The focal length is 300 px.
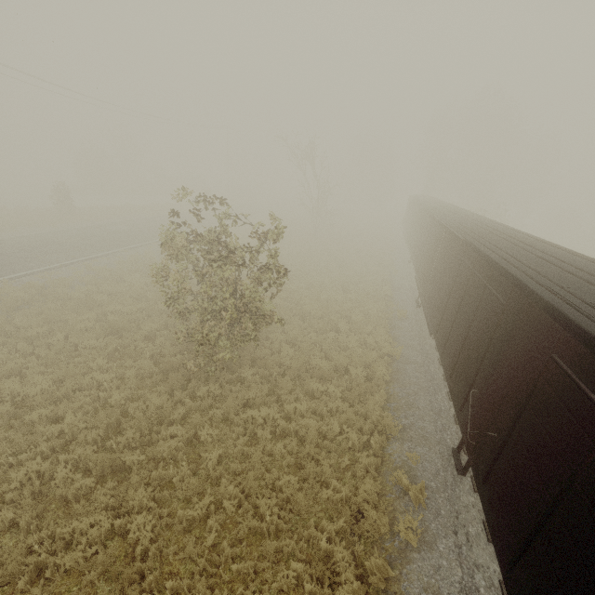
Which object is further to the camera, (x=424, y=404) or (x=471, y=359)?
(x=424, y=404)

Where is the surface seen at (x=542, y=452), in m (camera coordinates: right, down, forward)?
(3.37, 2.13, 4.09)

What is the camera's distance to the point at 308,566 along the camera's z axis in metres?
5.46

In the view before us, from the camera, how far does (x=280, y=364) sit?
11125mm

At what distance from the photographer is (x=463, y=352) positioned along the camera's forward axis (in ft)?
25.5

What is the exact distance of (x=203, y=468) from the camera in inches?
287

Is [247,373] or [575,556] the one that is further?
[247,373]

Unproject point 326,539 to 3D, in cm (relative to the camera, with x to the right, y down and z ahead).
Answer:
(61, 502, 616)

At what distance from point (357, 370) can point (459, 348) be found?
3562 mm

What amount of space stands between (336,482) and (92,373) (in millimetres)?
7749

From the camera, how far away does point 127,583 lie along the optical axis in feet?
15.8

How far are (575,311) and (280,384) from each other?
764 cm

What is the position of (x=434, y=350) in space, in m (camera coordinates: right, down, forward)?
(5.67, 2.21, 12.30)

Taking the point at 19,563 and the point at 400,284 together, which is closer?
the point at 19,563

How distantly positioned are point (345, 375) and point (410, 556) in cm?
563

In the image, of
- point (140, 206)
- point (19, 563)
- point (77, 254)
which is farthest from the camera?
point (140, 206)

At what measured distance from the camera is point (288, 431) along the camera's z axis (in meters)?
8.44

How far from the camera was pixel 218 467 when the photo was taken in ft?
23.1

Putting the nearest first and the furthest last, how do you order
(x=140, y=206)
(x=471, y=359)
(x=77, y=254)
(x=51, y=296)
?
1. (x=471, y=359)
2. (x=51, y=296)
3. (x=77, y=254)
4. (x=140, y=206)

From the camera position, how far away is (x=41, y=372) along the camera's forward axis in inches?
372

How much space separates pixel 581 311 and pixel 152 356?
11.6 meters

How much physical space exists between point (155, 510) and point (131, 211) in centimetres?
3451

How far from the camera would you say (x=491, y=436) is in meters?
5.50
